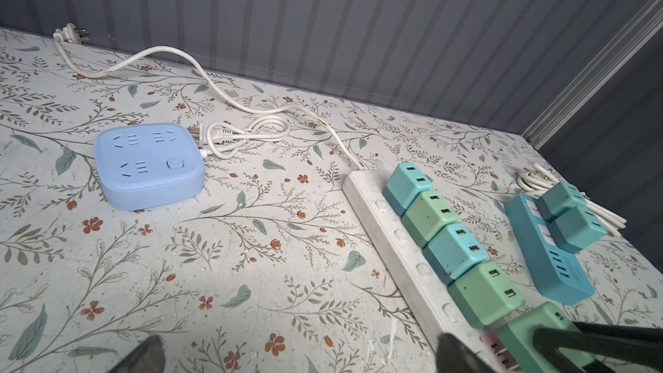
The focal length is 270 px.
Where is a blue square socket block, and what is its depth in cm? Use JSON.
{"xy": [454, 250], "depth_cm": 26.5}
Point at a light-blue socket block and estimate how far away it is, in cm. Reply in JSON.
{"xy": [576, 228], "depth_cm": 35.4}
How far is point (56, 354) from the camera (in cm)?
19.1
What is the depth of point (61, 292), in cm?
21.5
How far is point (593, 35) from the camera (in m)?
0.573
